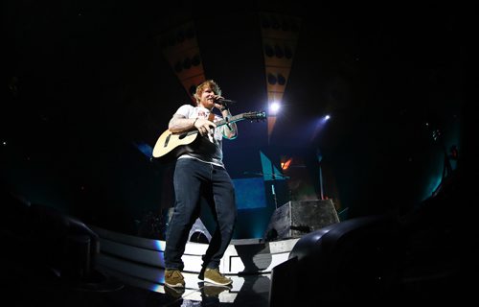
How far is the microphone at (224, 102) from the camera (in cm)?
201.6
